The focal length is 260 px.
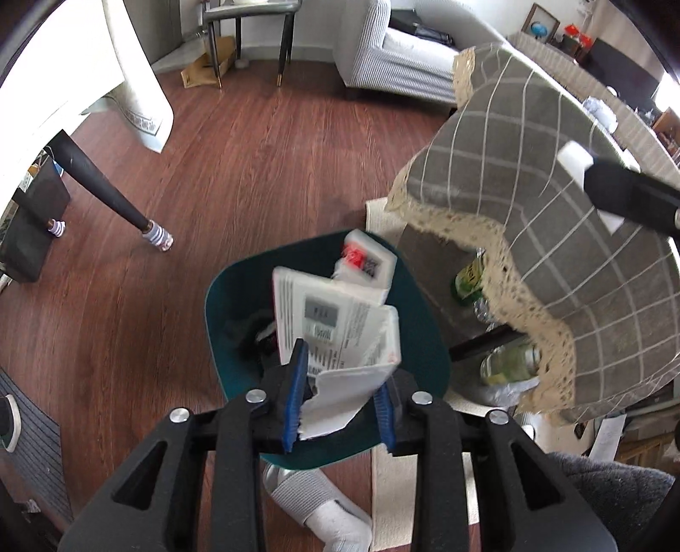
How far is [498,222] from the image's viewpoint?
0.218 metres

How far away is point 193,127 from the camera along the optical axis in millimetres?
747

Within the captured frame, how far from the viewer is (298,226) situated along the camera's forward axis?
62.8 cm

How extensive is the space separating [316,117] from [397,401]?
1006 mm

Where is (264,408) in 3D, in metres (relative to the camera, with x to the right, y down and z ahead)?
(-0.023, 0.040, 0.073)

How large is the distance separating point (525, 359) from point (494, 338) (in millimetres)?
90

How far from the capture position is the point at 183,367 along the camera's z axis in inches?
17.85

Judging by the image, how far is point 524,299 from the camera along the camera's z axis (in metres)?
0.157

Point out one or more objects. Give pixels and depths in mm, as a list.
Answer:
- dark green bin (429, 339): 277 mm
- grey checked cloth (531, 178): 163 mm
- torn white paper box (340, 322): 111 mm

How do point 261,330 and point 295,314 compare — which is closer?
point 295,314

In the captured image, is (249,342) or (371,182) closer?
(249,342)

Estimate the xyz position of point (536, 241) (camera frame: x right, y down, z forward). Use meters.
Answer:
(0.139, -0.028, 0.142)

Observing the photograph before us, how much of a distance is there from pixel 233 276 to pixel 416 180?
221 millimetres

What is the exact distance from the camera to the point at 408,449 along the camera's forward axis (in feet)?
0.210

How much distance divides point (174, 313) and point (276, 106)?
0.849 metres

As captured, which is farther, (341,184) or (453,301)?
(341,184)

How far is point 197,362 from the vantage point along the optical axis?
1.524 feet

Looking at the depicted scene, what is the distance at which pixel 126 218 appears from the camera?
0.389 meters
